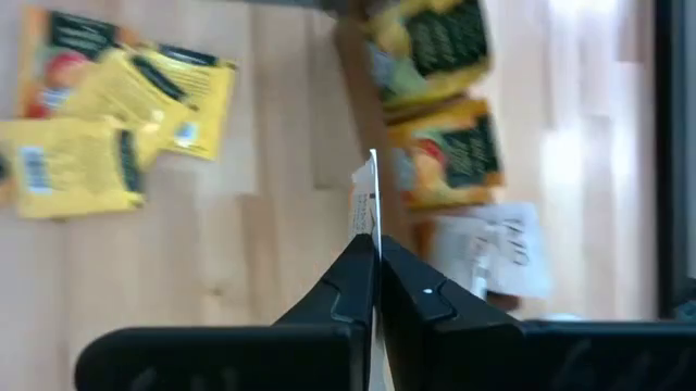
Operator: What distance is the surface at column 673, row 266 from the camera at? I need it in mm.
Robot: Approximately 361 millimetres
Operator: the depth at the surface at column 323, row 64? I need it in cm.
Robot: Approximately 28.4 centimetres
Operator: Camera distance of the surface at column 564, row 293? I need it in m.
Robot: Approximately 0.345 metres
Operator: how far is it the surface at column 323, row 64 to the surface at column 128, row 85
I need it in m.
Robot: Approximately 0.141 metres
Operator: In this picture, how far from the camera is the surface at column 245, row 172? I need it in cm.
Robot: Approximately 27.1 centimetres
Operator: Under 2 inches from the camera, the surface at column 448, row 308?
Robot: No
